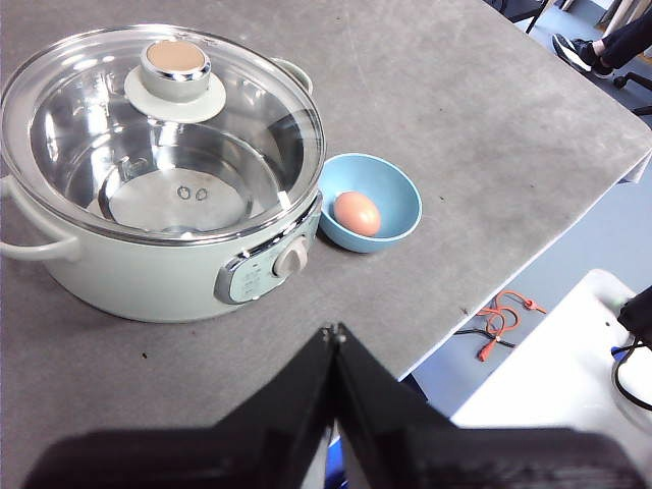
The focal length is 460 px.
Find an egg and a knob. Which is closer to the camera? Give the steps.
Egg: pixel (357, 211), depth ≈ 49.4 cm
Knob: pixel (290, 262), depth ≈ 36.0 cm
Comparison: 36.0 < 49.4
Closer to the camera: knob
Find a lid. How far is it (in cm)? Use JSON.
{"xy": [141, 187], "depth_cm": 41.2}
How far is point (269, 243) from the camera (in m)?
0.329
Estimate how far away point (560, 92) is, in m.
0.804
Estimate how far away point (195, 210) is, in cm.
42.3
